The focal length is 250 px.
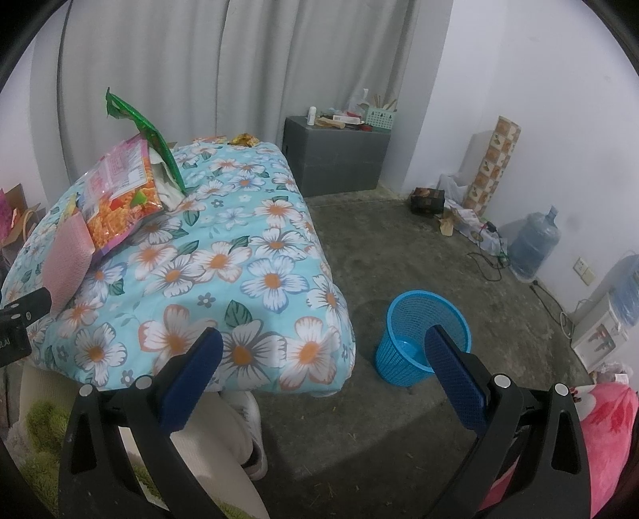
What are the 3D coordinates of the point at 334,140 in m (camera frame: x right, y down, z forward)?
(0.059, -0.600, 1.090)

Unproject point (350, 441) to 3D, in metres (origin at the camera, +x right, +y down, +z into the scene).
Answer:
(0.067, 0.431, 0.484)

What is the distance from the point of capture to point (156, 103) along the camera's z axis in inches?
27.54

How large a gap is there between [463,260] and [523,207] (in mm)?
612

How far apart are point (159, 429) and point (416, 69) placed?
1.621 metres

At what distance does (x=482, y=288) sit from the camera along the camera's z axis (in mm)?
970

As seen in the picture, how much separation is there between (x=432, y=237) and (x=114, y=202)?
50.68 inches

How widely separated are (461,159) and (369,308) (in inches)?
53.90

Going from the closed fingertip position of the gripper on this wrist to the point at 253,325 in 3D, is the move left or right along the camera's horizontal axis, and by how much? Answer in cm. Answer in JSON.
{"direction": "left", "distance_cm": 5.4}

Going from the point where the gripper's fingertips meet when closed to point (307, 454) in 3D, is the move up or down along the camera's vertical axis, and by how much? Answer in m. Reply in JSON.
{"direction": "down", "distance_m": 0.408}

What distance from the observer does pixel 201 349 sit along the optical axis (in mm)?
83

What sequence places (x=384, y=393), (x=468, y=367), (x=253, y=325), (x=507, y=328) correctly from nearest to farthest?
(x=468, y=367) → (x=253, y=325) → (x=384, y=393) → (x=507, y=328)

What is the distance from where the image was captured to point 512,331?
79.7cm

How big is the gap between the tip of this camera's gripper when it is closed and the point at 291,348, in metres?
0.062

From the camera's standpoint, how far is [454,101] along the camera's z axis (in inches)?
42.38

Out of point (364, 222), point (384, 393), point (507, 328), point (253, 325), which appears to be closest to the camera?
point (253, 325)

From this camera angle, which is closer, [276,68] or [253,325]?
[253,325]

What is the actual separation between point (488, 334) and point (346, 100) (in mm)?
1436

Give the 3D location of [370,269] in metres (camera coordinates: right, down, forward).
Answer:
(0.187, 0.021, 0.940)

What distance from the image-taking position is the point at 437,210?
4.193 ft

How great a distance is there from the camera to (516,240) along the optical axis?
1110 millimetres

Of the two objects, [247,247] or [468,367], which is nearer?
[468,367]

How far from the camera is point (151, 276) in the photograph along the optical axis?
193mm

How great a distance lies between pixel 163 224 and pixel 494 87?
1.917 m

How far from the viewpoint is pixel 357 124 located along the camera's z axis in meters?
1.161

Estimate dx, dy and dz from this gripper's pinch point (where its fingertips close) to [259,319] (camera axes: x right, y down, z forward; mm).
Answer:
(-50, 7, 57)

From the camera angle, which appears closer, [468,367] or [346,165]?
[468,367]
